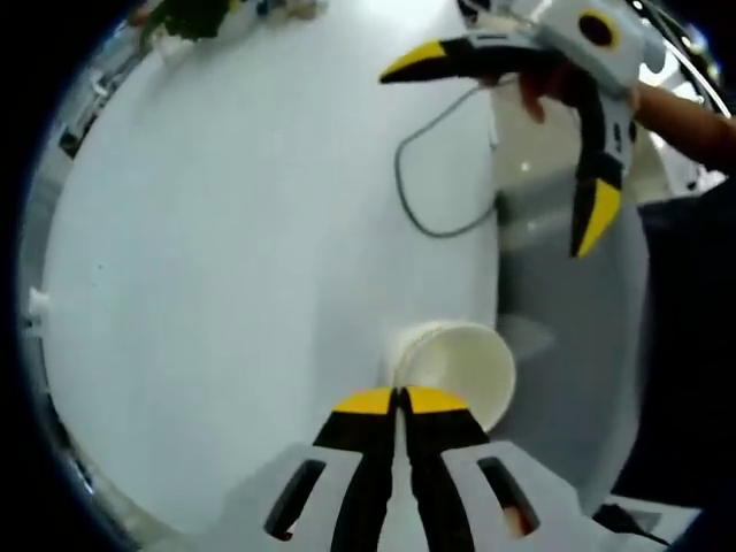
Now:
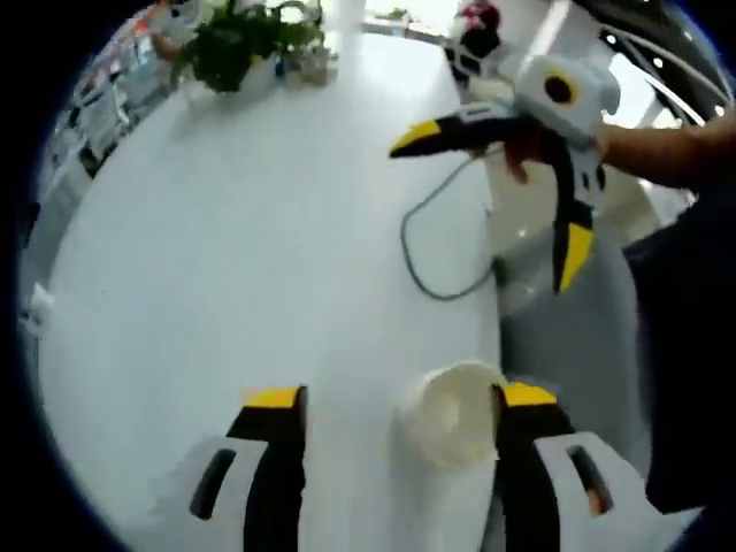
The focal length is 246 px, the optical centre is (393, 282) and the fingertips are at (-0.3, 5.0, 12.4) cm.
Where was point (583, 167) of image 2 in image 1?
[616, 119]
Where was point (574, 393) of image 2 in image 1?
[567, 345]
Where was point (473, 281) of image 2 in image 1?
[472, 218]
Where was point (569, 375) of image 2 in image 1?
[564, 326]
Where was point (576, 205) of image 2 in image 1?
[606, 159]
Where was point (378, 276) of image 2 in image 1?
[368, 213]
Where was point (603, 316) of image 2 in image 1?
[612, 275]
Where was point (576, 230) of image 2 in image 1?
[604, 189]
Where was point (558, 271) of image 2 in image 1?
[577, 235]
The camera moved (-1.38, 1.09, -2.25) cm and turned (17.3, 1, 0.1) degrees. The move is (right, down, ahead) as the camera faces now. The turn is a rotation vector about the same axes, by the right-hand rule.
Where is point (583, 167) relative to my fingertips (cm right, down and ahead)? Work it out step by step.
Match in image 1: (616, 119)
Lens distortion: too large to triangulate
Depth: about 13.5 cm
Right of the camera: about 15.1 cm
Down from the camera: about -9.1 cm
From the fingertips = (right, down, depth) - fingertips = (15.1, -9.1, 13.5) - (-0.3, 5.0, 12.4) = (15.4, -14.1, 1.1) cm
Between the fingers? no
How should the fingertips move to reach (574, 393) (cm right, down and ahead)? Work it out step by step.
Match in image 1: (567, 345)
Lens distortion: too large to triangulate
Depth: about 19.6 cm
Right of the camera: about 20.1 cm
Down from the camera: about 12.4 cm
From the fingertips = (right, down, depth) - fingertips = (20.1, 12.4, 19.6) - (-0.3, 5.0, 12.4) = (20.4, 7.4, 7.2) cm
Between the fingers? no
